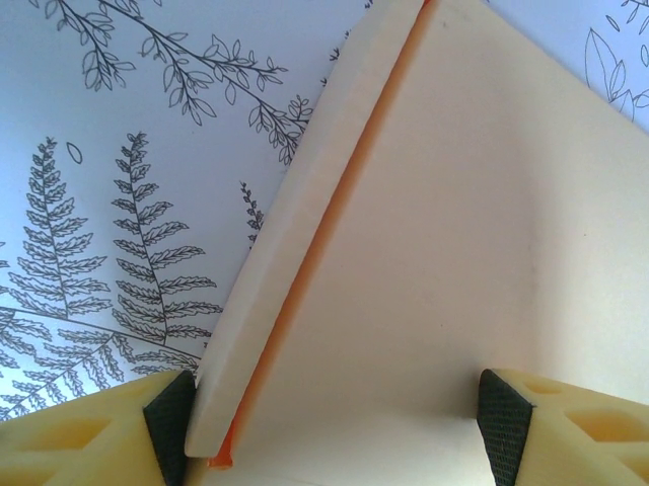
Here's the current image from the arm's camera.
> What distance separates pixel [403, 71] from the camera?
It's roughly 8.9cm from the lens.
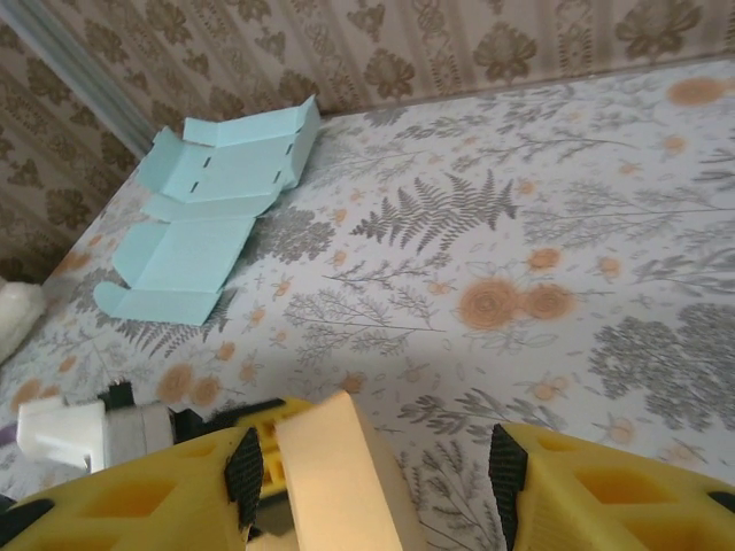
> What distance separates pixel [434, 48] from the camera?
It's roughly 51.0cm from the lens.
